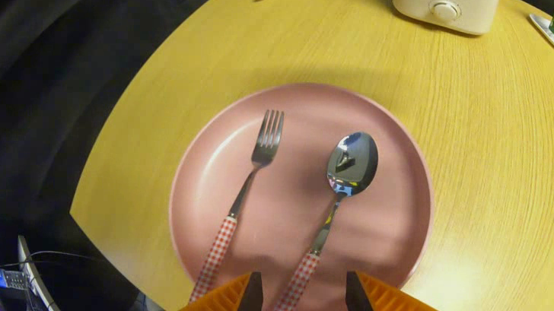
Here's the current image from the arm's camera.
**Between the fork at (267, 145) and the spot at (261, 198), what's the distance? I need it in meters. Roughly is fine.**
Best guess: 0.05 m.

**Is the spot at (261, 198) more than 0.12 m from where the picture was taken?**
yes

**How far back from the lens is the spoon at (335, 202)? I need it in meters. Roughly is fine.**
About 0.17 m.

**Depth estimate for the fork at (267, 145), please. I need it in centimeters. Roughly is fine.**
Depth: 22 cm.

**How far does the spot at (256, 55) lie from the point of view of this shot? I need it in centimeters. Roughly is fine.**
I'd estimate 29 cm.

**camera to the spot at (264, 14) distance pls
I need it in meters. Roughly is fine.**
It's roughly 0.34 m from the lens.

